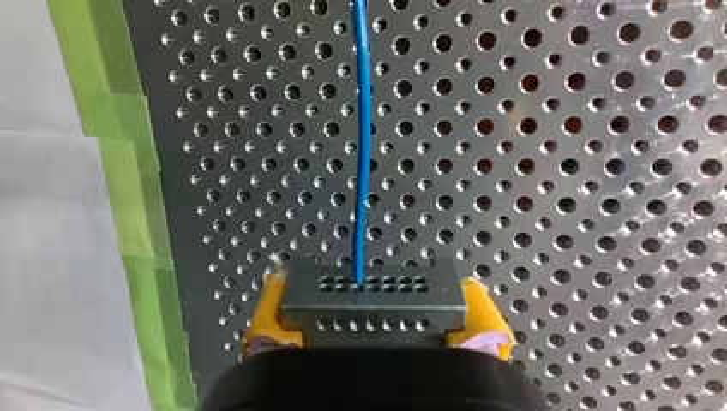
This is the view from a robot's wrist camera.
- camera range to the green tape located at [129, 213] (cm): 33.8
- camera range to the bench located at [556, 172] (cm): 25.5
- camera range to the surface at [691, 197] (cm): 24.4
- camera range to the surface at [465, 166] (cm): 26.7
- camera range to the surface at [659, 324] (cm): 27.2
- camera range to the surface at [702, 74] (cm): 22.3
